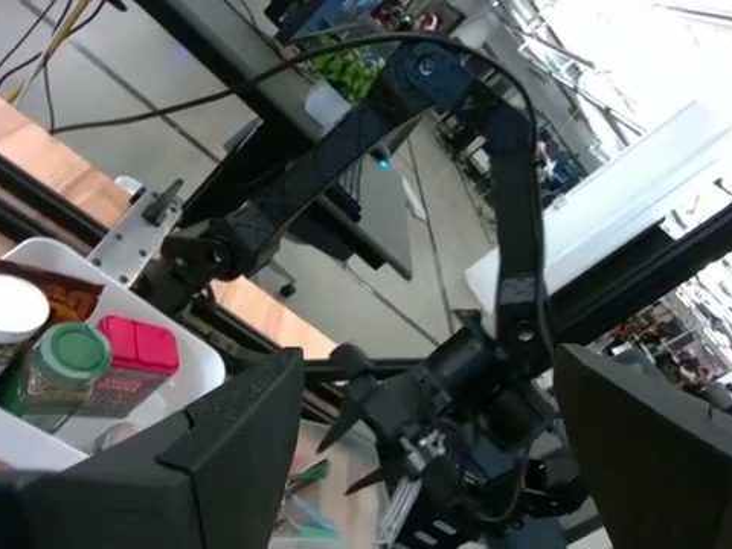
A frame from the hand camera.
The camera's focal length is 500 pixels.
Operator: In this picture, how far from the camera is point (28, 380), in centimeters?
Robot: Roughly 32.5 cm.
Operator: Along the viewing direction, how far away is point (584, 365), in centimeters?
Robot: Roughly 9.1 cm.
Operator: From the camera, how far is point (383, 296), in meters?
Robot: Roughly 3.086 m.
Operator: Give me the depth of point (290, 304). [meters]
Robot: Roughly 2.331 m.
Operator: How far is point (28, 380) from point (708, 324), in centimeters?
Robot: Roughly 469.1 cm.
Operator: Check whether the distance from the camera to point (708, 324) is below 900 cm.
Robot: Yes.
